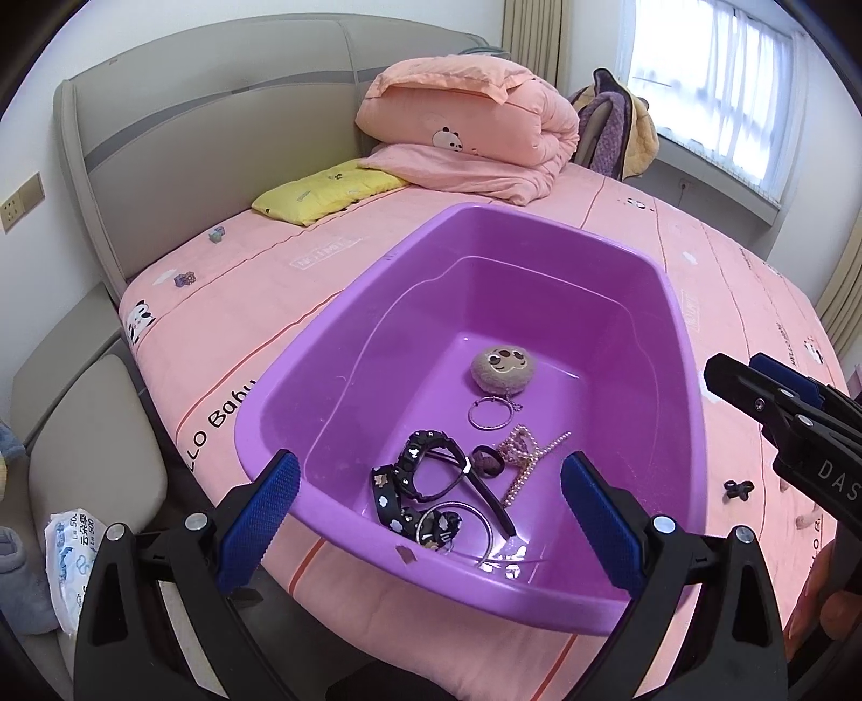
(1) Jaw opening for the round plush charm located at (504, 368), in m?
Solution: 0.078 m
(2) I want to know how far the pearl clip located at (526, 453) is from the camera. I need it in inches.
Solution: 12.6 in
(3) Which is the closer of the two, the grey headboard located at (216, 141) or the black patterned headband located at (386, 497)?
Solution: the black patterned headband
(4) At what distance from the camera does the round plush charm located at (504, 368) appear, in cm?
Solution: 37.8 cm
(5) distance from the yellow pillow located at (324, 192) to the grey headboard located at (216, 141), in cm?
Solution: 35.1 cm
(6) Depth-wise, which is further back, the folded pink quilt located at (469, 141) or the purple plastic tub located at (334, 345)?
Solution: the folded pink quilt
